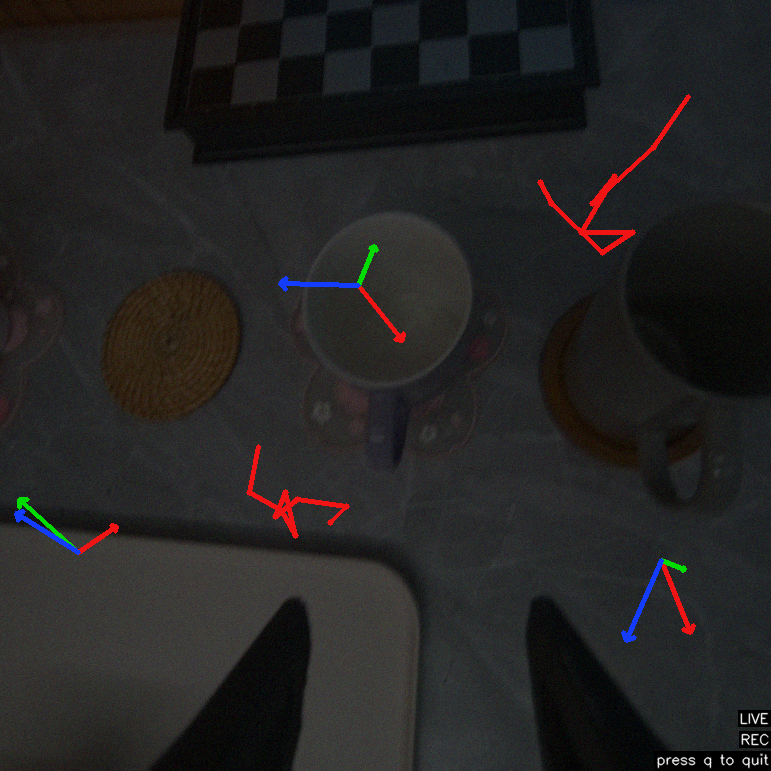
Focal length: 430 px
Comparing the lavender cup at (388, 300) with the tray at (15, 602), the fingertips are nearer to the lavender cup.
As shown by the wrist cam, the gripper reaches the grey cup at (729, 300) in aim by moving up.
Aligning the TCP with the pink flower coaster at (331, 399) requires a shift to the left.
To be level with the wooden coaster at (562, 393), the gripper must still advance 17.4 cm.
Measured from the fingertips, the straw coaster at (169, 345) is 29.6 cm away.
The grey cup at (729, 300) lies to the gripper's right.
